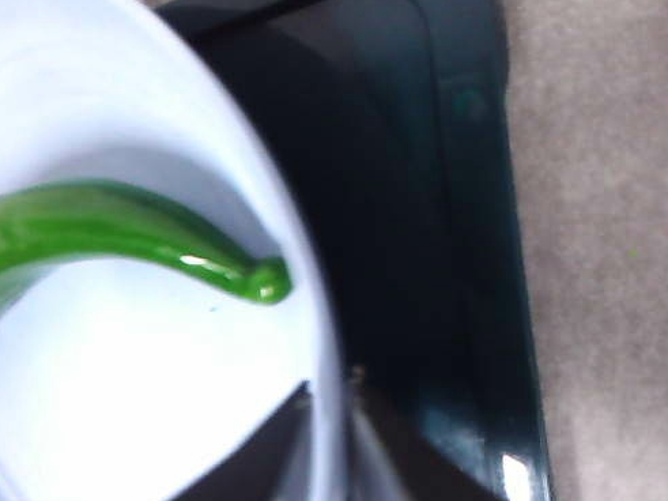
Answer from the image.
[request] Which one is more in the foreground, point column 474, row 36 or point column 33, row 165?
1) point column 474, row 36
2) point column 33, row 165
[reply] 1)
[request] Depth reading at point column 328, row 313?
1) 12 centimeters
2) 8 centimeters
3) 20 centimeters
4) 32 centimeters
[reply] 1)
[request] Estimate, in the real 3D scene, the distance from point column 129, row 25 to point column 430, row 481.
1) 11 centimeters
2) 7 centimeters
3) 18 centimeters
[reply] 1)
